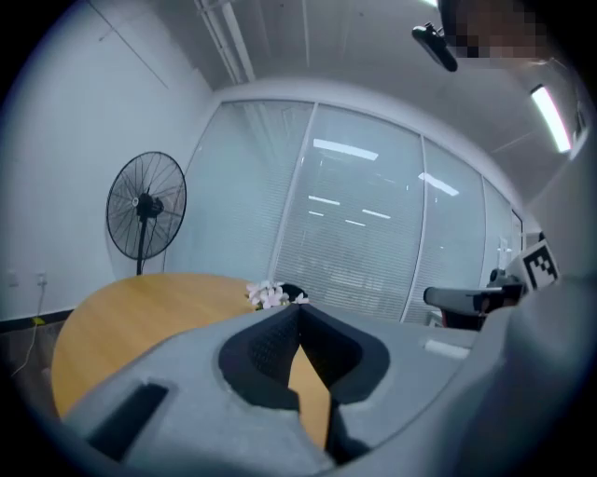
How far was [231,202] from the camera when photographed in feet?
3.516

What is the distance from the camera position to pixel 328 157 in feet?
3.449

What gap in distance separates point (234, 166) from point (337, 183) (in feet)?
2.890

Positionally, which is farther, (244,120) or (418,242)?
(244,120)

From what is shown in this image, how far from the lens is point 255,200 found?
1.060 metres

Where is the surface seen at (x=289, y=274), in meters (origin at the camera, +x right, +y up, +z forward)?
(-0.060, -0.297, 1.003)

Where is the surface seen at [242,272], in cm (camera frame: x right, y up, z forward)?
(-42.2, -29.9, 102.1)

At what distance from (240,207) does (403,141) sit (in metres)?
1.634

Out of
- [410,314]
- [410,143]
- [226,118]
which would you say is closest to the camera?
[410,314]

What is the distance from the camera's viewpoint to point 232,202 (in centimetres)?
107.1

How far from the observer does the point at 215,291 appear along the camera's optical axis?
0.598 m

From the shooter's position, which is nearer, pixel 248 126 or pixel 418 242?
pixel 418 242

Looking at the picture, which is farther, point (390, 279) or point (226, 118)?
point (226, 118)

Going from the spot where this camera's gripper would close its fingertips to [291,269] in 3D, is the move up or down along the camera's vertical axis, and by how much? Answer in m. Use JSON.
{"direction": "down", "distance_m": 0.209}

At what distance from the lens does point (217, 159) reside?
111.3 centimetres

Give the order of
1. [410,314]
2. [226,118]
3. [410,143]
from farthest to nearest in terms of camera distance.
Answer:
[226,118]
[410,143]
[410,314]

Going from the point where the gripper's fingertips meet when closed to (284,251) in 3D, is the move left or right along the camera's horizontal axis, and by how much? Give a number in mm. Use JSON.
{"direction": "left", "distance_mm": 103}

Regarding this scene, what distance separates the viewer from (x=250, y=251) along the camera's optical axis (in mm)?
1032

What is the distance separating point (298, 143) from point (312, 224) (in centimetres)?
71.9

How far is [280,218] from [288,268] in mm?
378

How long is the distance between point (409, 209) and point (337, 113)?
1.113m

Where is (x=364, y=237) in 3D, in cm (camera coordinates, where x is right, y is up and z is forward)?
(49.4, -2.4, 98.8)

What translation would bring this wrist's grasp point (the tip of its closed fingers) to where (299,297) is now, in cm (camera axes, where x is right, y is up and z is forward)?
(-0.1, -17.3, 36.2)

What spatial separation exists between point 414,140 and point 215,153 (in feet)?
6.500

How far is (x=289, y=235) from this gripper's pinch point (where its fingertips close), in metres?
0.920

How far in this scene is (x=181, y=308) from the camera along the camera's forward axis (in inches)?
14.61

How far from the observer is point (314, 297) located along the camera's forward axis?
0.972 meters
